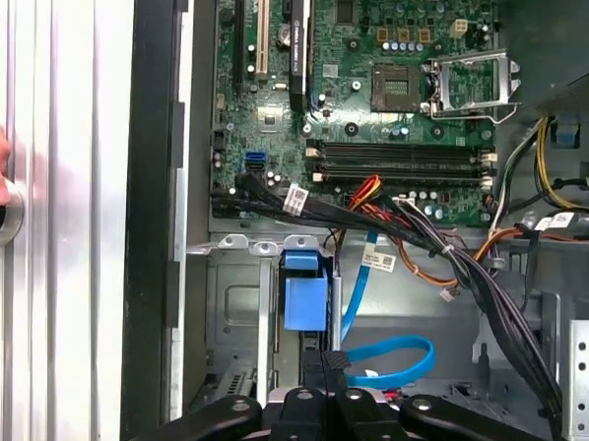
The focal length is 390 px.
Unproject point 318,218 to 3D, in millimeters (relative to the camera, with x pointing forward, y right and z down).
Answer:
(268, 17, -2)

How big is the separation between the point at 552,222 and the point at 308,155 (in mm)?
181

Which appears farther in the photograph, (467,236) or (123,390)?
(467,236)

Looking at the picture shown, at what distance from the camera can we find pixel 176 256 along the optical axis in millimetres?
186

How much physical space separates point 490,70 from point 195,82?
252 millimetres

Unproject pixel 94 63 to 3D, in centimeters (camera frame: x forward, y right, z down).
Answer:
(35.7, -18.4, -14.5)

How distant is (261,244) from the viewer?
0.197 m

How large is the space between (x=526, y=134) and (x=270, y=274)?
283 millimetres

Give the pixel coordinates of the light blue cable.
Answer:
(425, 356)

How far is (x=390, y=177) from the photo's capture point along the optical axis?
0.312 m

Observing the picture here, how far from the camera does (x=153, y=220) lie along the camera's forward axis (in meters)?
0.180

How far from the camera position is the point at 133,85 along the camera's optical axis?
0.181 metres

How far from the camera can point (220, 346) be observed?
1.140ft

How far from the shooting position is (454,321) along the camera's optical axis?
35.1 cm

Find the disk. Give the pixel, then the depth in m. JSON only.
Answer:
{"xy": [304, 293], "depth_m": 0.197}

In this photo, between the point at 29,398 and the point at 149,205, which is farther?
the point at 29,398

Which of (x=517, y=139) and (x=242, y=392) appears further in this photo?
(x=517, y=139)

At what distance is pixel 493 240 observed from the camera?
314 mm

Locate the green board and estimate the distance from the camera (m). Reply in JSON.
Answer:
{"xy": [378, 107], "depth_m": 0.337}

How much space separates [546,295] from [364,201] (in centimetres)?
15.1
